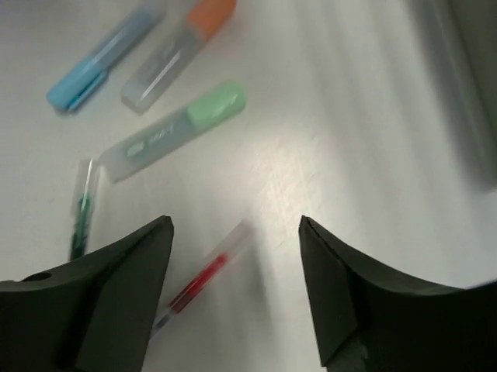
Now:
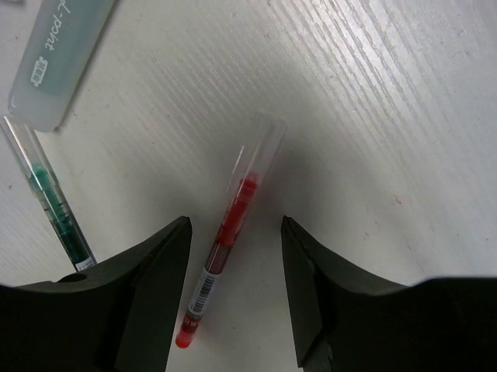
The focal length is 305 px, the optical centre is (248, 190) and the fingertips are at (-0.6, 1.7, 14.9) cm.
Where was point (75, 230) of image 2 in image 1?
[84, 247]
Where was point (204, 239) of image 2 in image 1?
[176, 285]
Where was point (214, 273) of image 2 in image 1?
[175, 310]
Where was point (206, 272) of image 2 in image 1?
[167, 310]
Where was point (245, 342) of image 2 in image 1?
out of view
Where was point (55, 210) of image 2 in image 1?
[81, 228]
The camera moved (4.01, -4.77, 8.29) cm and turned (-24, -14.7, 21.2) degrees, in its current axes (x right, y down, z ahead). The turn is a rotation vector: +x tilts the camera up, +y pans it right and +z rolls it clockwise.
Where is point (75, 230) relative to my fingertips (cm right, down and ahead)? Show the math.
In image 1: (84, 247)
Lens distortion: small
With the camera's turn undone = (84, 247) rotated by (24, 14.7, -21.2) degrees = (181, 157)
Disparity in x = 181 - 75 = 106 px
Pixels from centre = 181 - 248 = -67 px
Depth = (focal length * move right - pixels from centre * move ahead) / disparity = (305 * 4.01 - (-67) * 8.29) / 106 = (1223.05 - (-555.43)) / 106 = 1778.48 / 106 = 16.8 cm
Right of the camera = (x - centre x) * depth / focal length = (75 - 248) * 16.8 / 305 = -9.5 cm
Down from the camera = (y - centre y) * depth / focal length = (230 - 190) * 16.8 / 305 = 2.2 cm
Offset = (right, down, depth) - fingertips = (-9.5, 2.2, 16.8) - (-0.6, 1.7, 14.9) = (-8.9, 0.5, 1.9) cm
Between the fingers? no
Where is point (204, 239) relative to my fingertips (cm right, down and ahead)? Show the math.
In image 1: (176, 285)
Lens distortion: small
With the camera's turn undone = (176, 285) rotated by (24, 14.7, -21.2) degrees = (270, 160)
Disparity in y = 160 - 239 = -79 px
Pixels from centre = 160 - 190 = -30 px
Depth = (focal length * move down - pixels from centre * move ahead) / disparity = (305 * (-4.77) - (-30) * 8.29) / (-79) = (-1454.85 - (-248.7)) / (-79) = -1206.15 / (-79) = 15.3 cm
Right of the camera = (x - centre x) * depth / focal length = (204 - 248) * 15.3 / 305 = -2.2 cm
Down from the camera = (y - centre y) * depth / focal length = (239 - 190) * 15.3 / 305 = 2.5 cm
Offset = (right, down, depth) - fingertips = (-2.2, 2.5, 15.3) - (-0.6, 1.7, 14.9) = (-1.6, 0.8, 0.4) cm
Between the fingers? yes
